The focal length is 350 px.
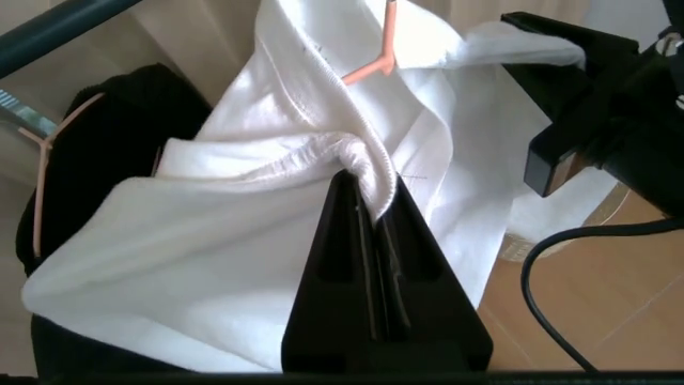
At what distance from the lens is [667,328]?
104.6 centimetres

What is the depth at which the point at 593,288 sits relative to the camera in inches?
45.17

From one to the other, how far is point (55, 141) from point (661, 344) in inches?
59.79

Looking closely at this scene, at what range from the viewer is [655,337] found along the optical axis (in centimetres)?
104.3

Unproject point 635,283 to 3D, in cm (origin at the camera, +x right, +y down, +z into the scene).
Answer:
(97.0, 29.8, 112.5)

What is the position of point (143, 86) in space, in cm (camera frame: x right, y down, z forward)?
(-27.2, -14.9, 47.9)

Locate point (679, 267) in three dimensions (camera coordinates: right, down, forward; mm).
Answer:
(1100, 243, 1114)

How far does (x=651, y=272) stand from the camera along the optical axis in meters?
1.130

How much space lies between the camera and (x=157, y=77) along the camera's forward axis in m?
0.512

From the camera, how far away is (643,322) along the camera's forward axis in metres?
1.068

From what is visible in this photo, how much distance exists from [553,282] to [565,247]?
0.140 m

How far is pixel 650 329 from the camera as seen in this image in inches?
41.52

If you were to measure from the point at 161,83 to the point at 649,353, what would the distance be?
56.96 inches

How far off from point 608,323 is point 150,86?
139.4cm

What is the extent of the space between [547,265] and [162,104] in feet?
4.200

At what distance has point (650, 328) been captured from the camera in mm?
1056

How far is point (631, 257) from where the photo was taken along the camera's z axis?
1.166 metres
